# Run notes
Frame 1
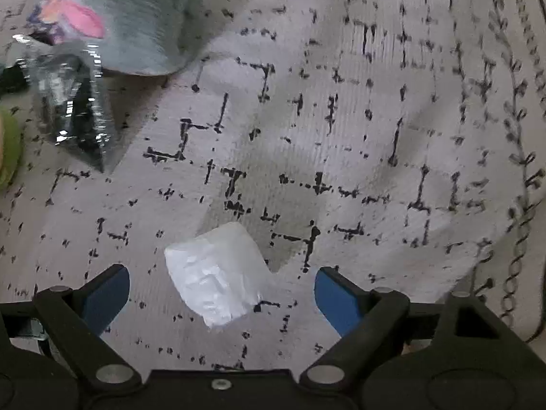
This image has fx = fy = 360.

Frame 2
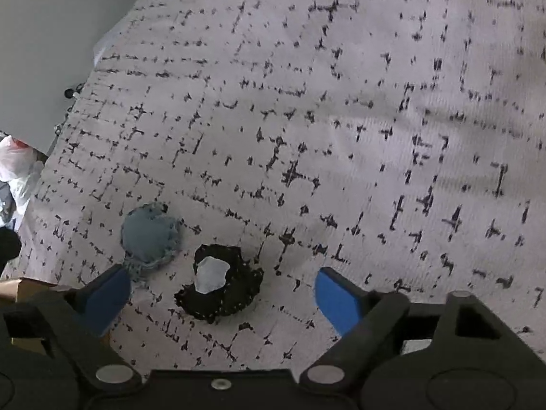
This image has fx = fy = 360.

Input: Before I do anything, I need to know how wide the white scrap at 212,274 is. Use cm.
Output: 2.1
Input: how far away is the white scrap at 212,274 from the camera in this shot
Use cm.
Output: 23.8
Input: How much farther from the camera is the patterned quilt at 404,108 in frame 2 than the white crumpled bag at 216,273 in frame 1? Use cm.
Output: 5.2
